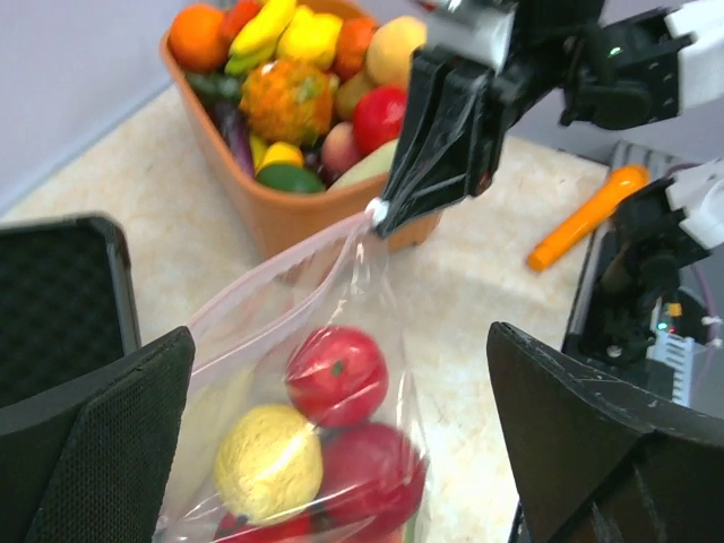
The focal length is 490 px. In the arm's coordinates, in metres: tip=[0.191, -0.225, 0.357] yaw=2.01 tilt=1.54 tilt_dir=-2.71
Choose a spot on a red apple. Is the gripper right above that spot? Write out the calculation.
Red apple: at (336, 401)
Going straight down, the gripper lands at: (341, 510)
Gap right in the picture: about -0.003 m
Gap up in the picture: about 0.062 m
Picture right, in the arm's axes = (cos(yaw), sin(yaw)) = (cos(2.01), sin(2.01)) = (-0.425, 0.905)
Picture up, in the arm's axes = (-sin(yaw), cos(yaw)) = (-0.905, -0.425)
Move = gap right * picture right + gap up * picture up = -0.003 * (-0.425, 0.905) + 0.062 * (-0.905, -0.425) = (-0.055, -0.029) m
Goal = tip + move = (0.191, -0.225) + (-0.055, -0.029) = (0.136, -0.254) m
Distance to move = sqrt((-0.055)^2 + (-0.029)^2) = 0.062 m
Lined up (within 0.02 m)? 0.062 >= 0.02, so no
